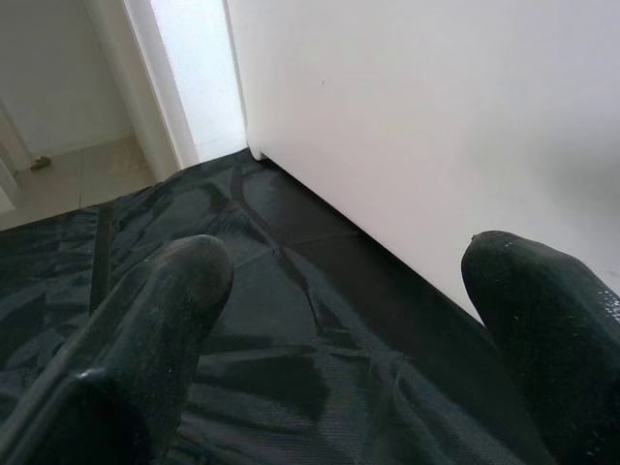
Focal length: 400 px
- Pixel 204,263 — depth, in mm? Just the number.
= 83
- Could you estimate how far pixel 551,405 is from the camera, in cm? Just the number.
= 6.9
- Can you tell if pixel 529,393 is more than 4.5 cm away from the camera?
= Yes.
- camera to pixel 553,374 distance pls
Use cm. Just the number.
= 6.8
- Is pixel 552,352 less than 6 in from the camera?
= Yes.
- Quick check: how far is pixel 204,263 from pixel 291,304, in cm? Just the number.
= 19.8
